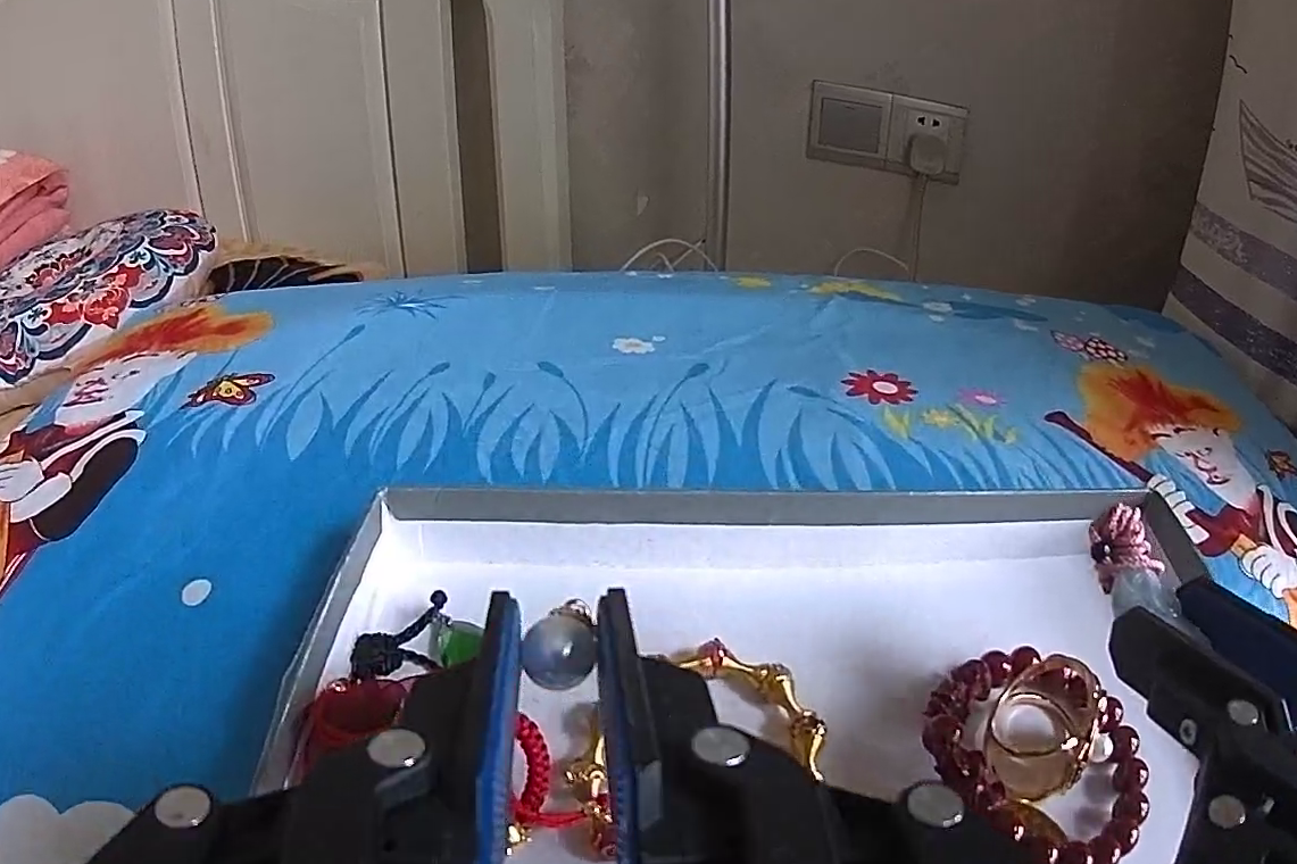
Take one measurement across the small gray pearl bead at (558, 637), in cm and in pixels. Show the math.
Actual size: about 1.5 cm
Edges: (558, 606), (558, 691)
Apparent size = 691 - 606 = 85 px
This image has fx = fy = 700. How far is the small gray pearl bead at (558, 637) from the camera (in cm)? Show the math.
Distance = focal length * actual size / apparent size = 700 * 1.5 / 85 = 12.4 cm
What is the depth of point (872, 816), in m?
0.067
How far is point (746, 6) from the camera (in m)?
0.614
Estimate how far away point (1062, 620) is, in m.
0.195
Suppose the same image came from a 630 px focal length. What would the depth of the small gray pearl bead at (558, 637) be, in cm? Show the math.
Distance = focal length * actual size / apparent size = 630 * 1.5 / 85 = 11.1 cm
